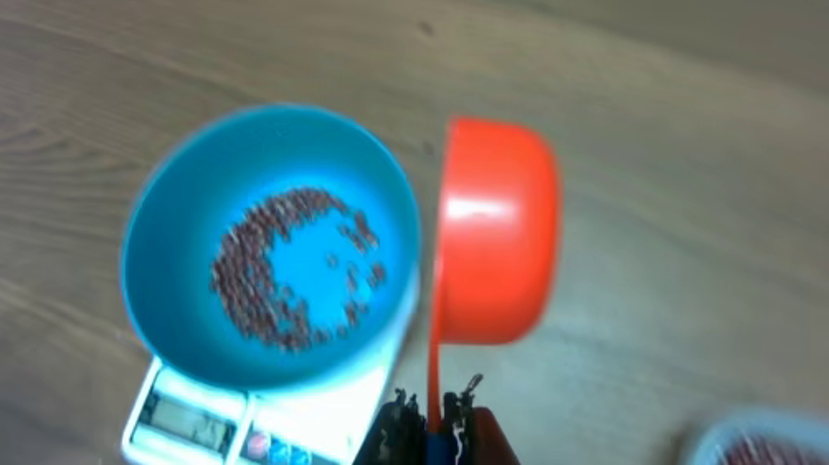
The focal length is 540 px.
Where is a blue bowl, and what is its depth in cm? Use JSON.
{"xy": [278, 149], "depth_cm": 34.5}
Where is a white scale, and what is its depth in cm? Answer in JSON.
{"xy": [255, 447], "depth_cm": 33.8}
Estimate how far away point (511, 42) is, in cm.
45.0
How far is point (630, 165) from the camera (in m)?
0.41
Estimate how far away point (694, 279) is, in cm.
38.1
